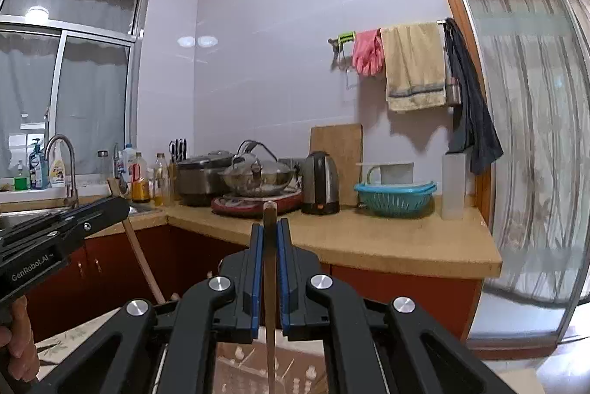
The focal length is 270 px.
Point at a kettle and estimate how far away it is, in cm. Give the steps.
Position in the image: (320, 178)
Endpoints: (302, 183), (338, 182)
Apparent span = sqrt((338 - 302)^2 + (183 - 182)^2) = 36 px
Real span ≈ 13.4 cm
Distance = focal length * real span / apparent span = 270 * 13.4 / 36 = 100.5 cm
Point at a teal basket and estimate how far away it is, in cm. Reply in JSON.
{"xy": [385, 200], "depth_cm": 81.4}
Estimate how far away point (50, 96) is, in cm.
114.3
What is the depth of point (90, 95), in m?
1.443
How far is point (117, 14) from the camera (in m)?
1.528
